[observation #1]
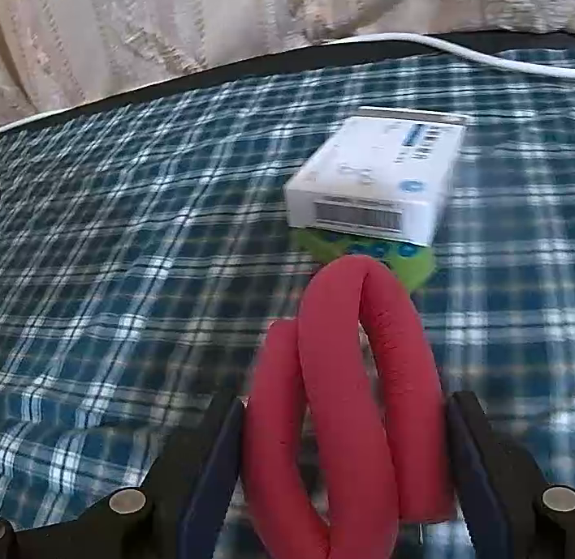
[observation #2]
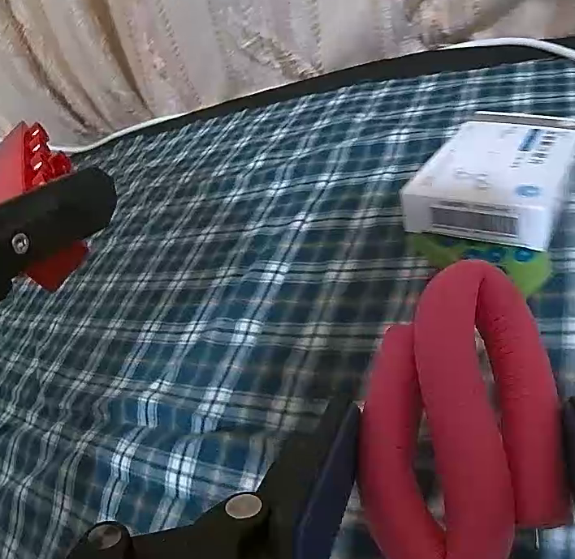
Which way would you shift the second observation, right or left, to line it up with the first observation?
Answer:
left
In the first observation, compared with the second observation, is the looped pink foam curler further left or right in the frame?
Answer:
left
